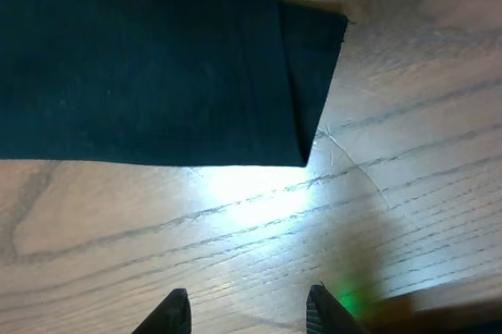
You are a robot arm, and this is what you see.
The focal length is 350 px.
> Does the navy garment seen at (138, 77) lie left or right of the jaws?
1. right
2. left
2
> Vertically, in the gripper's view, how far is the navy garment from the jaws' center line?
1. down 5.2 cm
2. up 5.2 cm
2
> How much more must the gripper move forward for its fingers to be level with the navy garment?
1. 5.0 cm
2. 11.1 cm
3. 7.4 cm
3
